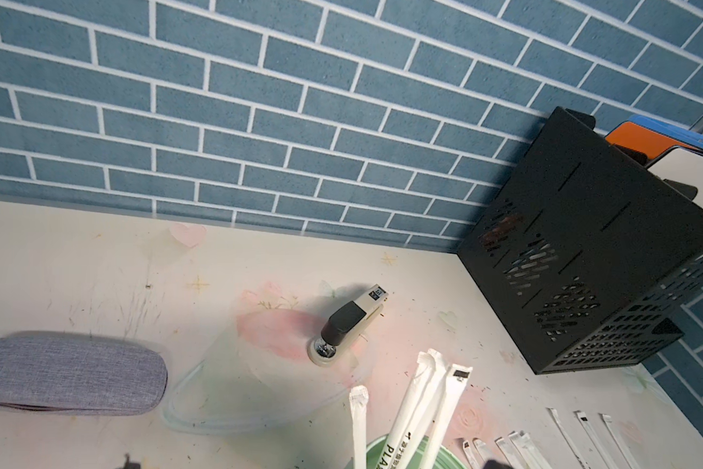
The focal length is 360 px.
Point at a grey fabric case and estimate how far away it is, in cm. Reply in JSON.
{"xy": [51, 373], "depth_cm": 31.4}
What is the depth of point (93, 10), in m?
0.377
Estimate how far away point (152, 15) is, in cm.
38.8
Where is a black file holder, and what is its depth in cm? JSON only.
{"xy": [586, 252], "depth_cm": 48.5}
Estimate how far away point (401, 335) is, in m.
0.514
